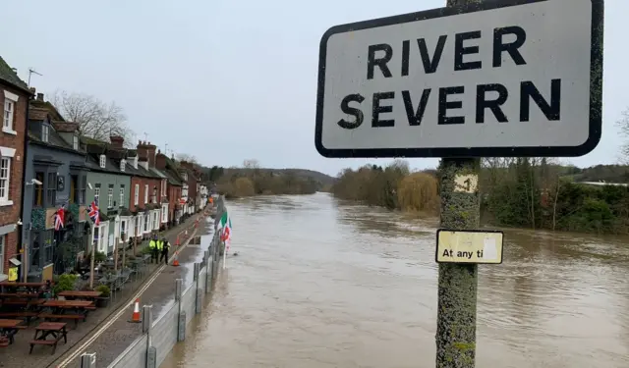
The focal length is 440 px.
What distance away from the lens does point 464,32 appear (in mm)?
1830

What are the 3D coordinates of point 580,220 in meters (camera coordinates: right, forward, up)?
(28.63, 46.91, -3.92)

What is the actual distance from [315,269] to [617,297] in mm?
12787

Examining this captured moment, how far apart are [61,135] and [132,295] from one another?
7.43 metres

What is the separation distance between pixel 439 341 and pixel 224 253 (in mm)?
18578

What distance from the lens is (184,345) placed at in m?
10.0

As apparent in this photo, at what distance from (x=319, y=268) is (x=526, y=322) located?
10299mm

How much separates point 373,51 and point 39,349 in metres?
10.4

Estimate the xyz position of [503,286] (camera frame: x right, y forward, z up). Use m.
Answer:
(8.03, 18.48, -4.34)

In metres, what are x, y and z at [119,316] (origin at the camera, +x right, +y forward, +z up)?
(-5.47, 12.21, -3.72)

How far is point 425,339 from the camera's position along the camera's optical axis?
1163 centimetres

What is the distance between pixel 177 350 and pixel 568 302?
46.8 feet

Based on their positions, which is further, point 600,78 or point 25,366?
point 25,366

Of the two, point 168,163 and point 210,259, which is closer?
point 210,259

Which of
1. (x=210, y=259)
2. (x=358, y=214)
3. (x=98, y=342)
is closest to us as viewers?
(x=98, y=342)

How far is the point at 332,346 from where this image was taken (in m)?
10.8

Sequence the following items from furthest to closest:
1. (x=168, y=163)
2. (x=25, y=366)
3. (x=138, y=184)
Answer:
(x=168, y=163)
(x=138, y=184)
(x=25, y=366)

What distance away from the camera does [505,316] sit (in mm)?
13992

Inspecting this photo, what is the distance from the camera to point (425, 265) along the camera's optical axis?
23.1 metres

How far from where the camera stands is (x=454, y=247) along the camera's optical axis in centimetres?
178

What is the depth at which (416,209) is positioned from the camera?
66.3m

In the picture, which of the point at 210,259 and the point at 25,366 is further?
the point at 210,259

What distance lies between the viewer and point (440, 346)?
183 centimetres
